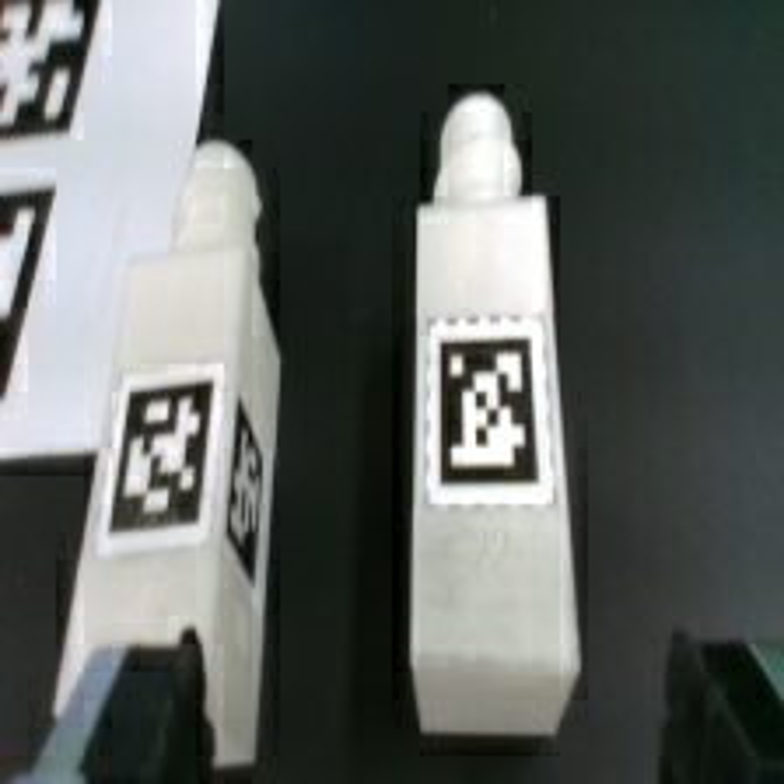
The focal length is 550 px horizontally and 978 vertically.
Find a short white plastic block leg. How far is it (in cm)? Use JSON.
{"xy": [495, 617], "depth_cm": 10.3}
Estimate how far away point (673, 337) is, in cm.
15.2
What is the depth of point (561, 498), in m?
0.109
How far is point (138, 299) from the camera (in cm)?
13.5
